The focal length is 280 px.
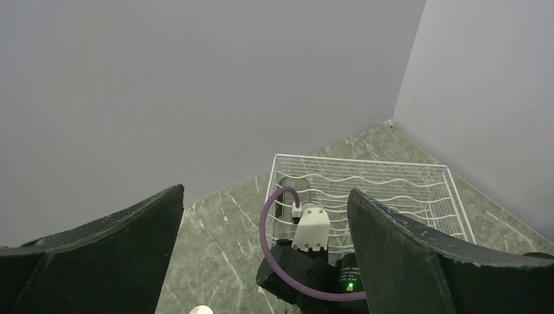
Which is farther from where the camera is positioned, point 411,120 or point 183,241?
point 411,120

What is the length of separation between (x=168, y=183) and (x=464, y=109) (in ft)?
2.52

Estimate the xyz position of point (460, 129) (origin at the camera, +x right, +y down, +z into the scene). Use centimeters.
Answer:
(49.4, -7.8, 75.0)

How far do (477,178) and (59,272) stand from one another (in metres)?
0.91

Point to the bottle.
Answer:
[287,196]

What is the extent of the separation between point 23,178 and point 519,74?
100.1cm

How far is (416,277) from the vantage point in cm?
7.6

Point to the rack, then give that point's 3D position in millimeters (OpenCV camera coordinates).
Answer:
(391, 190), at (292, 79, 711)

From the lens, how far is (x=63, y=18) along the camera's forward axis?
403 millimetres

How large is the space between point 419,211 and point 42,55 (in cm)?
79.8

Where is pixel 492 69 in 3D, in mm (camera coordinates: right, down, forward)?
(488, -201, 630)

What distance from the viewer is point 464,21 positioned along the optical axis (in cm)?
64.5

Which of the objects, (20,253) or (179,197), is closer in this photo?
(20,253)

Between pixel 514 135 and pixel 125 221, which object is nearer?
pixel 125 221

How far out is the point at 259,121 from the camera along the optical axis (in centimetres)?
69.0

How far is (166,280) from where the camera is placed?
23.51 inches

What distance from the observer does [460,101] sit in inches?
28.33

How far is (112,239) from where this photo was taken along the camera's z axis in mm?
85

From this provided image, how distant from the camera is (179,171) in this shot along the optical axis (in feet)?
2.19
